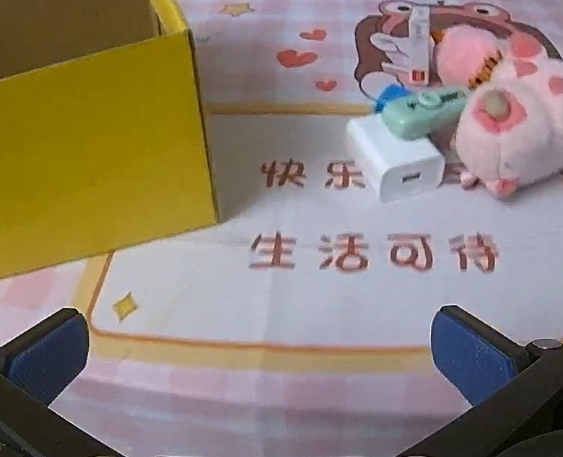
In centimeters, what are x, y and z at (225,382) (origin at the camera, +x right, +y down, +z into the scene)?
(-2.5, 7.1, 23.8)

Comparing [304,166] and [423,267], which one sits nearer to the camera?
[423,267]

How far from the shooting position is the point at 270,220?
30.8 cm

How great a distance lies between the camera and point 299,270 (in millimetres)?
283

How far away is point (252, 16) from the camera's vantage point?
507mm

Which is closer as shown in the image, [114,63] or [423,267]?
[114,63]

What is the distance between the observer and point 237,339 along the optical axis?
0.834ft

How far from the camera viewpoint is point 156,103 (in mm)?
239

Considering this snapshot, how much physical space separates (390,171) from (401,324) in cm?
9.1

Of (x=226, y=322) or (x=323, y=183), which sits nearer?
(x=226, y=322)

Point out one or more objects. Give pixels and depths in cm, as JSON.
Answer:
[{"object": "white charger cube", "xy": [393, 157], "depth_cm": 30.4}, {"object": "pink plush toy", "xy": [527, 125], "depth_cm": 27.3}, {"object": "small white tube", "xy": [418, 45], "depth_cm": 38.2}, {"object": "mint green gadget", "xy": [426, 110], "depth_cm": 31.1}, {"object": "open yellow cardboard box", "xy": [0, 146], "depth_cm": 22.3}]

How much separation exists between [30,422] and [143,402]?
0.609 ft

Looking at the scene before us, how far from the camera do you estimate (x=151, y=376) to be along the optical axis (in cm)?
24.1

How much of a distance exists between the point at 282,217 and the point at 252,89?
5.62 inches

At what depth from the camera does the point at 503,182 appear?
11.60 inches

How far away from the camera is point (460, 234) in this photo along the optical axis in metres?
0.296

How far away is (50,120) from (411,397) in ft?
0.673

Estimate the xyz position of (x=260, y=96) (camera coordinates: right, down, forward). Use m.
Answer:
(-0.015, -0.100, 0.401)
